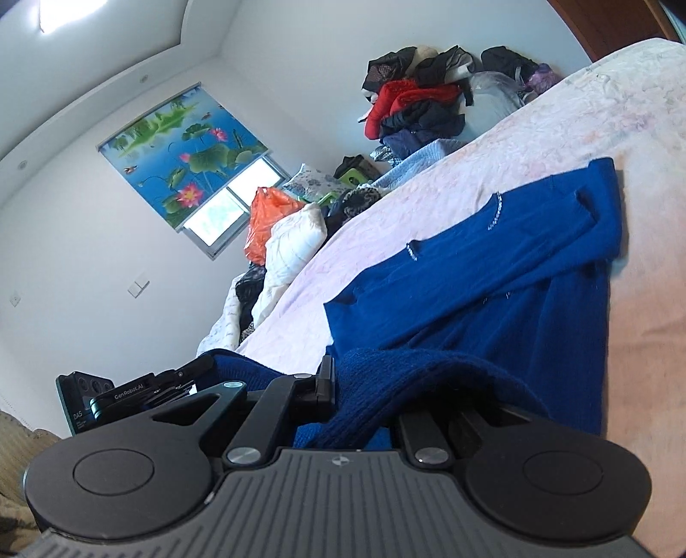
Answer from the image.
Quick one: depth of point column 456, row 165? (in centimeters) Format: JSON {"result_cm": 66.5}
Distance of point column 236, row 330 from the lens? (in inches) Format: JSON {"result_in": 48.8}
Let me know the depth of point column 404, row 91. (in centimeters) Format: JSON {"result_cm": 160.1}
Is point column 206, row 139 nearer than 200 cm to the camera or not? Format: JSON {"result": false}
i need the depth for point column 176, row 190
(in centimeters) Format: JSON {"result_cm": 230.0}
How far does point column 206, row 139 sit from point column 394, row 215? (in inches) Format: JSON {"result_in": 96.7}
